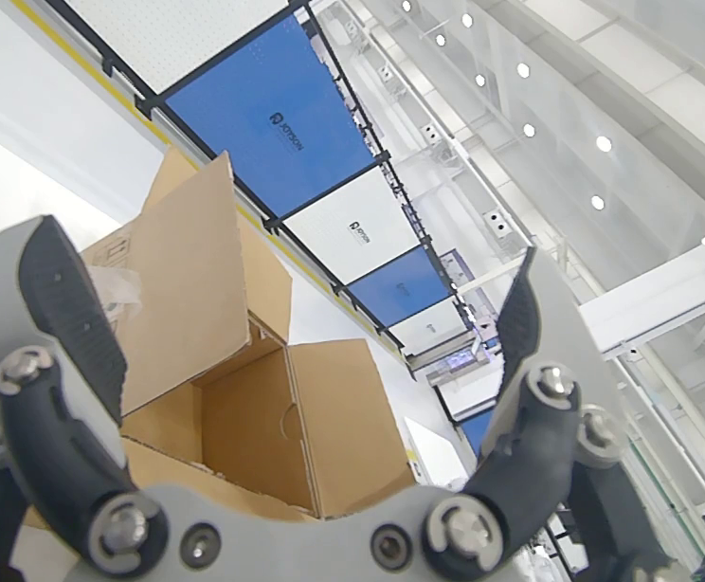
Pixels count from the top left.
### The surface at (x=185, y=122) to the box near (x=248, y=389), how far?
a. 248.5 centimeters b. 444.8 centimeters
a.

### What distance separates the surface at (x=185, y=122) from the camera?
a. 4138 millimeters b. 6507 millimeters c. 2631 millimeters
c.

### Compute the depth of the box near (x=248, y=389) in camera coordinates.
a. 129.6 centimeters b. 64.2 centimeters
b.

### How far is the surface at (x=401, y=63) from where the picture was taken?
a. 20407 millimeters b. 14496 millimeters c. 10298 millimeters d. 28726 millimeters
c.

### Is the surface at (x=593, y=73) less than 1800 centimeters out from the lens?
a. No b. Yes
b.

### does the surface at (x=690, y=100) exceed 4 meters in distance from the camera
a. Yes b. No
a.

